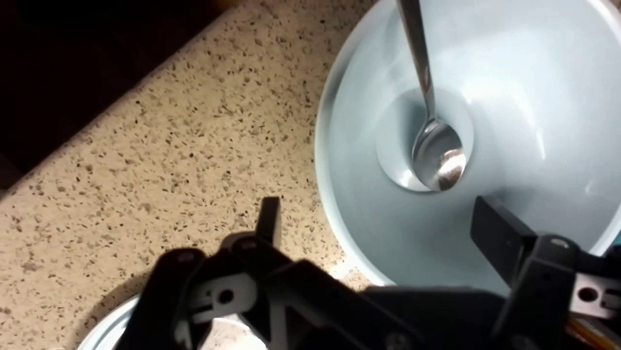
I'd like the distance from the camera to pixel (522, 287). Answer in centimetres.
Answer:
The depth is 8.8 centimetres.
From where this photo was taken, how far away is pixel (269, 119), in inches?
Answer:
9.6 inches from the camera.
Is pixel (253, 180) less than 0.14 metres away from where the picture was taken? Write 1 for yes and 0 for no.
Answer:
0
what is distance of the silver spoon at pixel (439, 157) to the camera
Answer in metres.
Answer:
Looks like 0.231 metres.
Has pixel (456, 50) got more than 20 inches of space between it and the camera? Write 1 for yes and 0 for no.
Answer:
0
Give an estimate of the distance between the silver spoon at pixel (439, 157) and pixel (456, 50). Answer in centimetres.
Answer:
Close to 6.9 centimetres.
